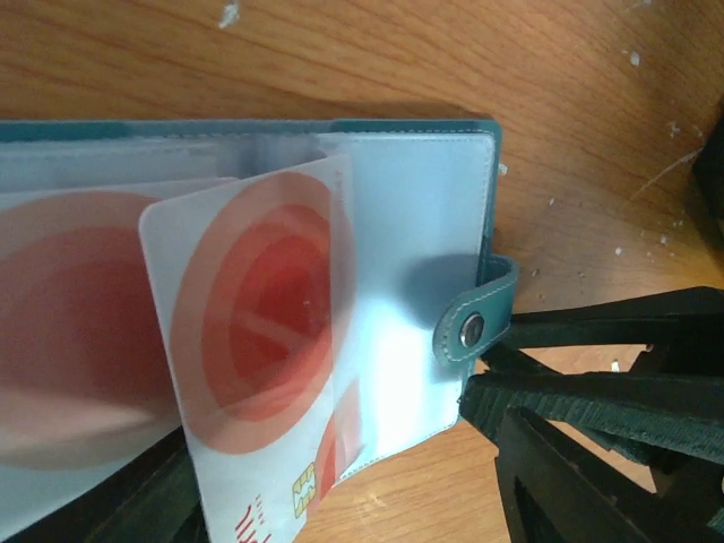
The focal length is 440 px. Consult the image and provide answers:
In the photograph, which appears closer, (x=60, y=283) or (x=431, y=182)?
(x=60, y=283)

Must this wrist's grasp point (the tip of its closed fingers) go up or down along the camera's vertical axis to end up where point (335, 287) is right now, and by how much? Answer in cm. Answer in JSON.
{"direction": "up", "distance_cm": 3.1}

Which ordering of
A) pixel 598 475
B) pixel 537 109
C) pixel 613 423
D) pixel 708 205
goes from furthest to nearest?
pixel 708 205
pixel 537 109
pixel 613 423
pixel 598 475

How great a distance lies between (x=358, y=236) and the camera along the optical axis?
0.334 ft

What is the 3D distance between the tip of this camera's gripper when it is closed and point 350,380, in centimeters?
1.8

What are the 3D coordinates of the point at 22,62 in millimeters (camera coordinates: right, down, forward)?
(-55, -35, 72)

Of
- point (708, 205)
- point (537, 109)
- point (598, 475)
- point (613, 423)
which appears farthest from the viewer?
point (708, 205)

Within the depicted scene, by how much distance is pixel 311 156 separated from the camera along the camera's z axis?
0.301 feet

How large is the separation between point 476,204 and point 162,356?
0.286 feet

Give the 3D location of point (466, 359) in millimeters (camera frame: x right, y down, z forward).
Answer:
(30, 24, 121)

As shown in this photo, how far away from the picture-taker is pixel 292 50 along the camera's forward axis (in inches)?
3.71

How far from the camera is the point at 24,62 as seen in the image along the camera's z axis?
7.2 cm

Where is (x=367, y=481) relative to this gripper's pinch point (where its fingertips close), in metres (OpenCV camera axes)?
(0.002, 0.039, 0.061)

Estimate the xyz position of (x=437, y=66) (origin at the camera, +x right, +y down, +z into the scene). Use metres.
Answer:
(0.021, -0.054, 0.115)

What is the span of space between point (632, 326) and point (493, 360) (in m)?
0.045

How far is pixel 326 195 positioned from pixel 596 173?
0.128 meters

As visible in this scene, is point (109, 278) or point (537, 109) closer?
point (109, 278)

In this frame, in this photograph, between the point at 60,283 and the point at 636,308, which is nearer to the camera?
the point at 60,283

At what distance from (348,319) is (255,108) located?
5.2 cm

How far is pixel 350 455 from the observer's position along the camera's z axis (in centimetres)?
11.9

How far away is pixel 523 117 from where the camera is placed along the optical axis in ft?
0.453

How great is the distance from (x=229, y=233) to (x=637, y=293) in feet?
0.727

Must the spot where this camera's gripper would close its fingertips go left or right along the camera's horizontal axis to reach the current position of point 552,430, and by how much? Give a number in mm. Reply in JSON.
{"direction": "right", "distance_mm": 33}

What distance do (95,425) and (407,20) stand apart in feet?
0.380

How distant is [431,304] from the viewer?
122 mm

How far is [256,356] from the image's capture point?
0.275 ft

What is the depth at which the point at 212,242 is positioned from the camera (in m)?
0.072
